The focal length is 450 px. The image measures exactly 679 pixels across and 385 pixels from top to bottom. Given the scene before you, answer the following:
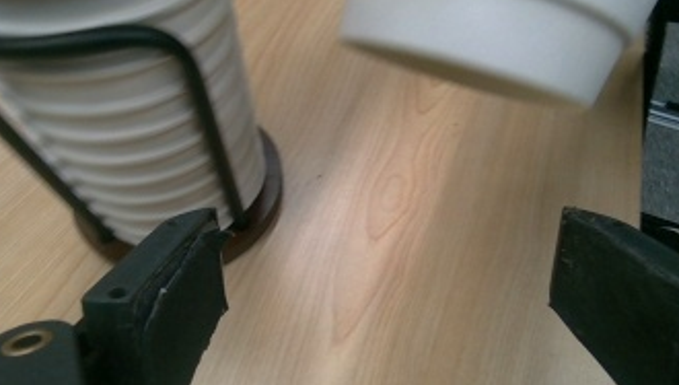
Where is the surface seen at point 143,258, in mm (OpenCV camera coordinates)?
(-34, 11, 76)

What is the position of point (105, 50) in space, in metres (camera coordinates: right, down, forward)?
(-0.062, -0.037, 0.118)

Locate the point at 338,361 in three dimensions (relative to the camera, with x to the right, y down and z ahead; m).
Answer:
(0.000, 0.073, 0.191)

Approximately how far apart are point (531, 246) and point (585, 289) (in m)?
0.150

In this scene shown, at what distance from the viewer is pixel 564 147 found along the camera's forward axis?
268 mm

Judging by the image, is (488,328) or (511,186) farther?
(511,186)

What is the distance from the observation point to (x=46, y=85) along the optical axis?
128mm

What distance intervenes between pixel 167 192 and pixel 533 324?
0.560 ft

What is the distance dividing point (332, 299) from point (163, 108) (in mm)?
113

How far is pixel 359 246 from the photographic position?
22.5 centimetres

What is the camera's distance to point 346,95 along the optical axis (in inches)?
11.30

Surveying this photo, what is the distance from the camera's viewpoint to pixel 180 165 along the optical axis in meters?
0.167

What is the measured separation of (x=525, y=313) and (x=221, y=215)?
14.9 cm

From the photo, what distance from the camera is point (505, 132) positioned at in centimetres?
27.4

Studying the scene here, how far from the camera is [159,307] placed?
6.9 centimetres

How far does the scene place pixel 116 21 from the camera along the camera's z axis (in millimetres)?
118

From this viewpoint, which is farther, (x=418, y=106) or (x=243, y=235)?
(x=418, y=106)

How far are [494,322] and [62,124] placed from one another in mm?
190

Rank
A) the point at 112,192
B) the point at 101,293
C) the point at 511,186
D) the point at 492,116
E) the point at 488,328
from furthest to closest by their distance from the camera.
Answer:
the point at 492,116
the point at 511,186
the point at 488,328
the point at 112,192
the point at 101,293

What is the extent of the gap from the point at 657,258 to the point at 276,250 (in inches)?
6.76

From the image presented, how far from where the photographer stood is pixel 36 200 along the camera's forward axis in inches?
9.13

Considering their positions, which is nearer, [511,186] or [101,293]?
[101,293]

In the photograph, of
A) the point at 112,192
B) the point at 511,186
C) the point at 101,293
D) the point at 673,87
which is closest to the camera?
the point at 101,293
